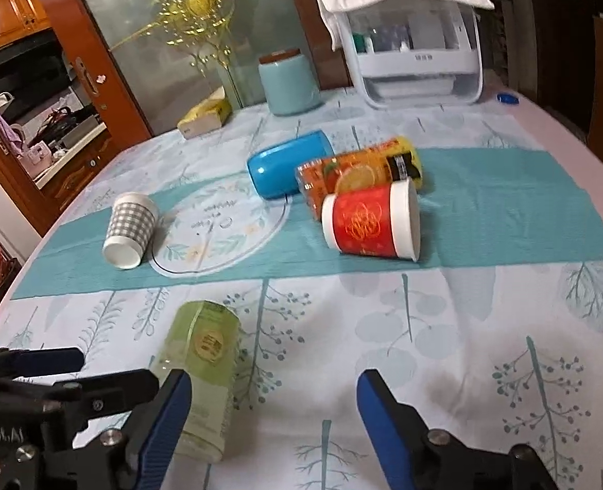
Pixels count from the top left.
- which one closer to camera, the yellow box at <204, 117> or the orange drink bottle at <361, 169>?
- Should be the orange drink bottle.
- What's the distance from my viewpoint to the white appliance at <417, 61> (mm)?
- Depth: 454 millimeters.
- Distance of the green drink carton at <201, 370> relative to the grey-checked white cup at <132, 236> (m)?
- Just about 0.243 meters.
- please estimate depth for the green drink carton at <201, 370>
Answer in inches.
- Roughly 6.9 inches from the viewpoint.
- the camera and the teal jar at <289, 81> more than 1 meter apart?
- Nope.
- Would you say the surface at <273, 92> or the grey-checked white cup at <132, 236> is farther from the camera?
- Looks like the surface at <273, 92>.
